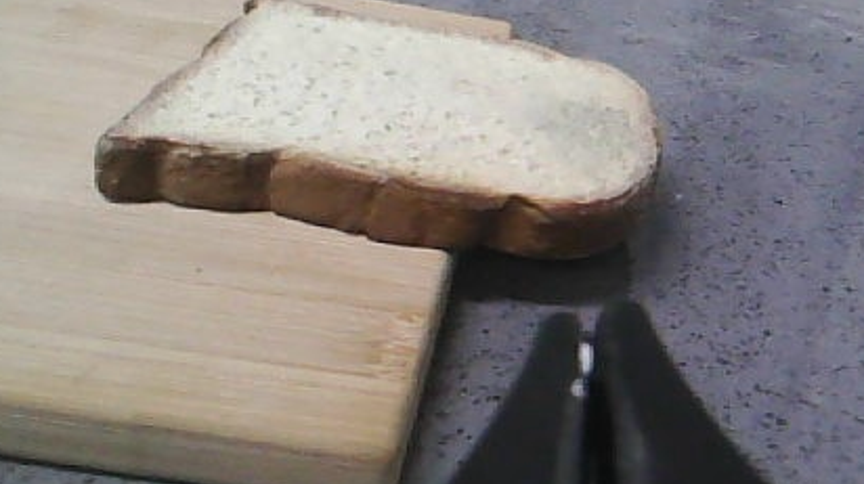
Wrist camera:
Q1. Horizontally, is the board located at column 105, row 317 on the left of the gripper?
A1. Yes

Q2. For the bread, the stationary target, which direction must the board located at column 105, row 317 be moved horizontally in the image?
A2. Right

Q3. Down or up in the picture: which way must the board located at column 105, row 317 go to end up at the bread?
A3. Up

